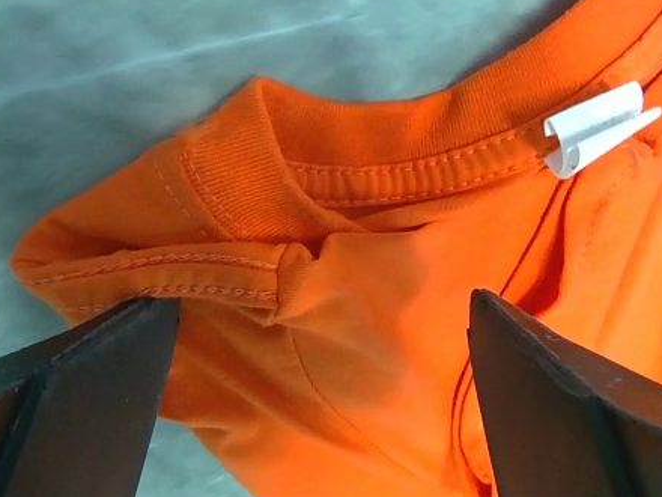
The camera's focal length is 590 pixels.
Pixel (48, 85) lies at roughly 5 in from the camera.
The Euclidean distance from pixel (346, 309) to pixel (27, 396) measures 4 in.
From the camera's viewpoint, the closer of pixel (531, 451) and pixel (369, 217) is pixel (531, 451).
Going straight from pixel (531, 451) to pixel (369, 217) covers 3 in.
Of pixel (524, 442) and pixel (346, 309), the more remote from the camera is pixel (346, 309).
